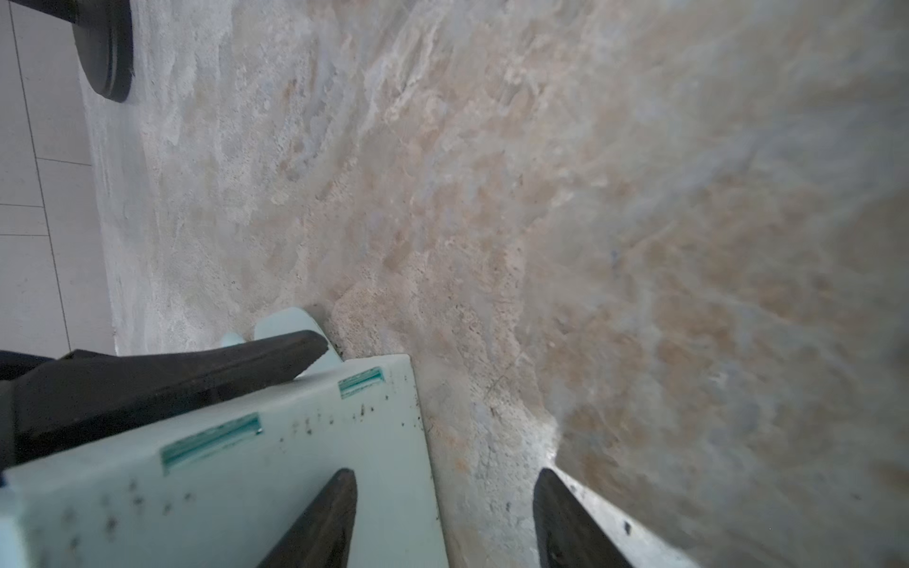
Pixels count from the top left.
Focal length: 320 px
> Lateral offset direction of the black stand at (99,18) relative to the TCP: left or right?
Left.
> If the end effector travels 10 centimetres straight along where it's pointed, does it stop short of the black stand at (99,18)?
Yes.
